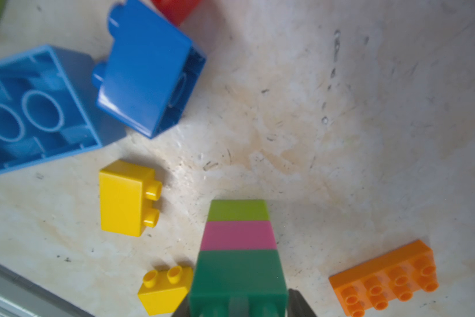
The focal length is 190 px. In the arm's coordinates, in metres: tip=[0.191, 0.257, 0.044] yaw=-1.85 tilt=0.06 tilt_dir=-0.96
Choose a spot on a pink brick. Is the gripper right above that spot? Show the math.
Pink brick: pixel (226, 234)
Where the gripper would land: (244, 246)
Gap right in the image ≈ -0.009 m
Gap up in the image ≈ 0.031 m
Image right, in the arm's axes = (cos(yaw), sin(yaw)) = (cos(-1.85), sin(-1.85)) = (-0.276, -0.961)
Image up, in the arm's axes = (-sin(yaw), cos(yaw)) = (0.961, -0.276)
Move = gap right × image right + gap up × image up = -0.009 × (-0.276, -0.961) + 0.031 × (0.961, -0.276) = (0.032, 0.000) m
Goal = tip + move = (0.191, 0.257) + (0.032, 0.000) = (0.223, 0.257) m
Distance to move = √(0.032² + 0.000²) = 0.032 m
Lined up (within 0.02 m)? 0.032 ≥ 0.02, so no
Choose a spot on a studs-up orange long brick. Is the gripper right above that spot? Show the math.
Studs-up orange long brick: pixel (398, 273)
Where the gripper would land: (244, 246)
Gap right in the image ≈ 0.096 m
Gap up in the image ≈ -0.011 m
Image right, in the arm's axes = (cos(yaw), sin(yaw)) = (cos(-1.85), sin(-1.85)) = (-0.276, -0.961)
Image up, in the arm's axes = (-sin(yaw), cos(yaw)) = (0.961, -0.276)
Move = gap right × image right + gap up × image up = 0.096 × (-0.276, -0.961) + (-0.011) × (0.961, -0.276) = (-0.037, -0.089) m
Goal = tip + move = (0.191, 0.257) + (-0.037, -0.089) = (0.154, 0.168) m
Distance to move = √((-0.037)² + (-0.089)²) = 0.096 m
Lined up (within 0.02 m)? 0.096 ≥ 0.02, so no
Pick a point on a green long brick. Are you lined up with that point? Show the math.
Green long brick: pixel (226, 210)
Where the gripper would land: (244, 246)
Gap right in the image ≈ -0.010 m
Gap up in the image ≈ 0.032 m
Image right, in the arm's axes = (cos(yaw), sin(yaw)) = (cos(-1.85), sin(-1.85)) = (-0.276, -0.961)
Image up, in the arm's axes = (-sin(yaw), cos(yaw)) = (0.961, -0.276)
Move = gap right × image right + gap up × image up = -0.010 × (-0.276, -0.961) + 0.032 × (0.961, -0.276) = (0.034, 0.001) m
Goal = tip + move = (0.191, 0.257) + (0.034, 0.001) = (0.225, 0.258) m
Distance to move = √(0.034² + 0.001²) = 0.034 m
Lined up (within 0.02 m)? 0.034 ≥ 0.02, so no
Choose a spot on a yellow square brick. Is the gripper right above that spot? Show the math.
Yellow square brick: pixel (130, 187)
Where the gripper would land: (244, 246)
Gap right in the image ≈ -0.054 m
Gap up in the image ≈ 0.047 m
Image right, in the arm's axes = (cos(yaw), sin(yaw)) = (cos(-1.85), sin(-1.85)) = (-0.276, -0.961)
Image up, in the arm's axes = (-sin(yaw), cos(yaw)) = (0.961, -0.276)
Move = gap right × image right + gap up × image up = -0.054 × (-0.276, -0.961) + 0.047 × (0.961, -0.276) = (0.060, 0.039) m
Goal = tip + move = (0.191, 0.257) + (0.060, 0.039) = (0.251, 0.296) m
Distance to move = √(0.060² + 0.039²) = 0.072 m
Lined up (within 0.02 m)? 0.072 ≥ 0.02, so no
